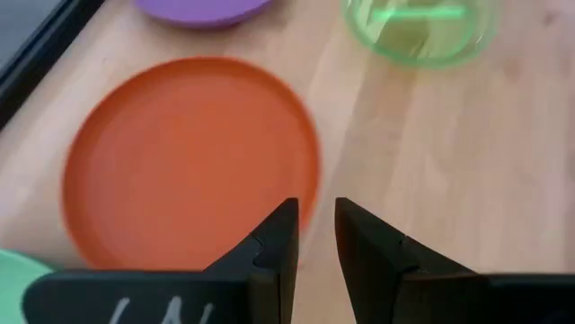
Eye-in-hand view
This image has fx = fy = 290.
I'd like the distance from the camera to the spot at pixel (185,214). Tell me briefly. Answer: Maybe 23.5 centimetres.
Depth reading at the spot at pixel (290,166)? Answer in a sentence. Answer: I'd say 24.1 centimetres.
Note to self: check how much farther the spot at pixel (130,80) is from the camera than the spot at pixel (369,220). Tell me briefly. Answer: Roughly 16.9 centimetres farther from the camera.
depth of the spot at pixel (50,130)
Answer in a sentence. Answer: The camera is 26.8 centimetres from the spot at pixel (50,130).
